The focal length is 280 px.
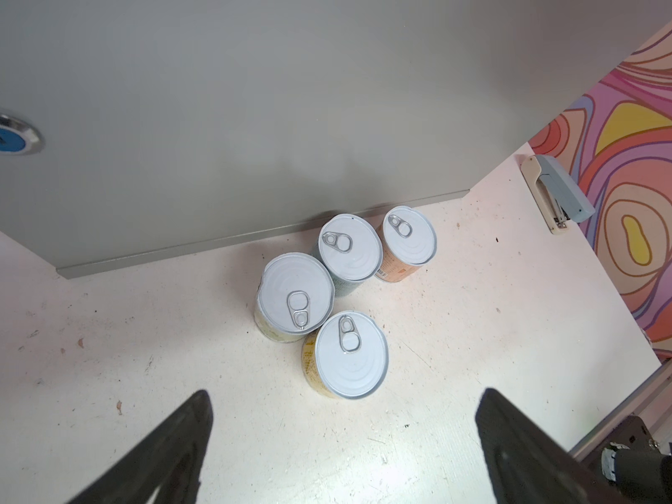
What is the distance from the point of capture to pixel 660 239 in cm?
50.2

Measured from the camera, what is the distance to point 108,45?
4.77 inches

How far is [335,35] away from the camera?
150 millimetres

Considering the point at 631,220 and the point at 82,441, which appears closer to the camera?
the point at 82,441

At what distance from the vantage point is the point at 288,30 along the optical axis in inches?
5.49

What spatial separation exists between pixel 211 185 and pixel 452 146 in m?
0.25

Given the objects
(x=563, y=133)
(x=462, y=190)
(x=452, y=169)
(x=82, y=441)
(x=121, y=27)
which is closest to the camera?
(x=121, y=27)

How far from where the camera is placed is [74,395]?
24.4cm

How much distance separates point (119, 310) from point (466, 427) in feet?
1.30

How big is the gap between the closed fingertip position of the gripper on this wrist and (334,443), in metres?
0.24

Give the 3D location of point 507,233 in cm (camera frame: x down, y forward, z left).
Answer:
(-3.1, 48.8, -30.4)

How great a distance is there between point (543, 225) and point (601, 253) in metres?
0.19

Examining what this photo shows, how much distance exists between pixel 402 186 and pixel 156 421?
1.121 feet

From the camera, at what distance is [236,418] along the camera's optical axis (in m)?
0.27

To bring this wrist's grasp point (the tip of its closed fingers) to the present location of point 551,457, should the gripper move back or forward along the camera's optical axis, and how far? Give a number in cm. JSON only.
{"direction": "back", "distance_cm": 3.0}

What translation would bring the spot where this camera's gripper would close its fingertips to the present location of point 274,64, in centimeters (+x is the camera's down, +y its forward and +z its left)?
(-14.5, 5.9, 3.5)

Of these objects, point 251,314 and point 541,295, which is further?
point 541,295

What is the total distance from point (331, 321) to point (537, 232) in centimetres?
46.4

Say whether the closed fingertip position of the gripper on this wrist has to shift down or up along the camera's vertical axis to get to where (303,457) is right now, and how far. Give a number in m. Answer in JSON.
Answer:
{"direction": "down", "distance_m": 0.137}

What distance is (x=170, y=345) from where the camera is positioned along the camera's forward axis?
0.910 feet

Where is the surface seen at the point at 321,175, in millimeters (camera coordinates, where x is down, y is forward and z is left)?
(-69, 268, 13)

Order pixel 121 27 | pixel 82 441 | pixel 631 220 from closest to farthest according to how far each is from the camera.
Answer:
pixel 121 27 < pixel 82 441 < pixel 631 220

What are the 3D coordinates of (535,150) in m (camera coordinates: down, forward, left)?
(-0.234, 0.673, -0.491)

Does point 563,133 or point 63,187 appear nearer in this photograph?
point 63,187

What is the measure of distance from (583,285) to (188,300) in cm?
63.9

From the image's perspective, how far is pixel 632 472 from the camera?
0.33 metres

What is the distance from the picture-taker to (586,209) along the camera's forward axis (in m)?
0.48
